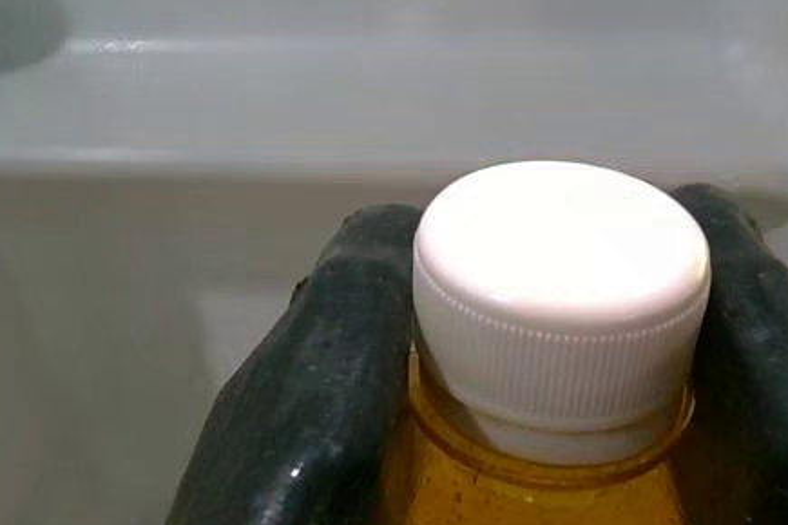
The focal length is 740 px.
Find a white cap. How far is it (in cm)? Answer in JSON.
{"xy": [560, 272], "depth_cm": 6.5}
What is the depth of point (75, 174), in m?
0.20
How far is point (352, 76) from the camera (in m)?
0.22
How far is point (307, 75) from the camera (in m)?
0.22
